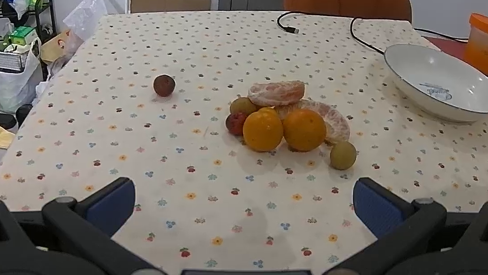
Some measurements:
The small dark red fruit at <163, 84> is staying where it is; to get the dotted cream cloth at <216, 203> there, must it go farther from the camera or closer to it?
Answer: Farther
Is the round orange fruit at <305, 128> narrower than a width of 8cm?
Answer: Yes
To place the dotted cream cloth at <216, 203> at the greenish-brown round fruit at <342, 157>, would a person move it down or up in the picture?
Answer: Up
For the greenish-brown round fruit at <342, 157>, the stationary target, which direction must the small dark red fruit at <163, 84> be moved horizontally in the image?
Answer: Right
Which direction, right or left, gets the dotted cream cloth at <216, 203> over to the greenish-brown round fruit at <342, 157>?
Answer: Right
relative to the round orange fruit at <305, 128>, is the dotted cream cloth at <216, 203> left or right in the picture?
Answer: Left
